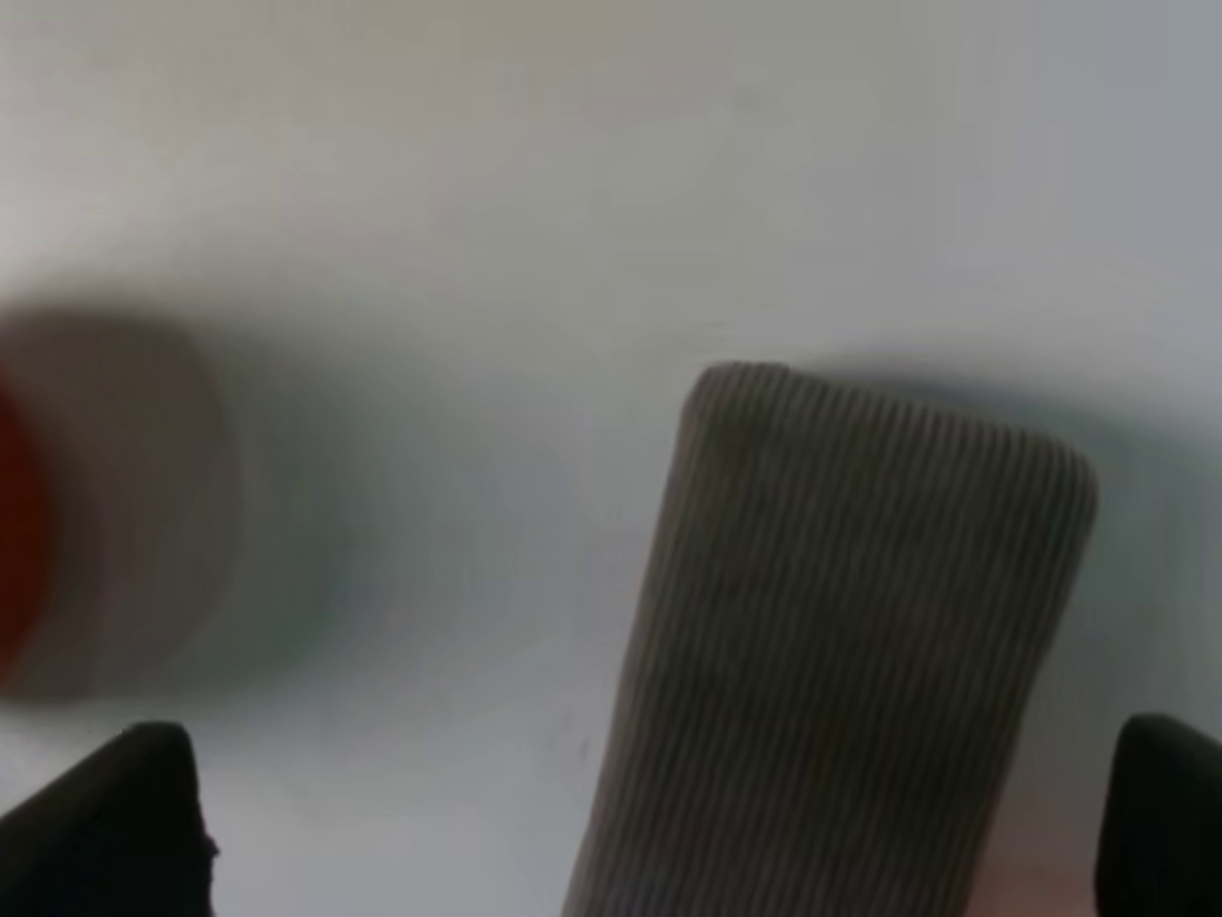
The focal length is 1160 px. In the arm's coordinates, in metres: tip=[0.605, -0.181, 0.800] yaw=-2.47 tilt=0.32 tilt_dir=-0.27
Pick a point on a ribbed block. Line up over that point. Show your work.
Ribbed block: at (860, 631)
Spot straight below the gripper: (700, 574)
Error right in the image ≈ 0.024 m
Error up in the image ≈ 0.001 m
Image right, in the arm's axes = (cos(yaw), sin(yaw)) = (cos(-2.47), sin(-2.47)) = (-0.783, -0.622)
Image up, in the arm's axes = (-sin(yaw), cos(yaw)) = (0.622, -0.783)
Move = error right × image right + error up × image up = 0.024 × (-0.783, -0.622) + 0.001 × (0.622, -0.783) = (-0.018, -0.016) m
Target = tip + move = (0.605, -0.181) + (-0.018, -0.016) = (0.587, -0.197) m
Length of the move = √((-0.018)² + (-0.016)²) = 0.024 m
Already lined up (within 0.02 m)? 0.024 ≥ 0.02, so no
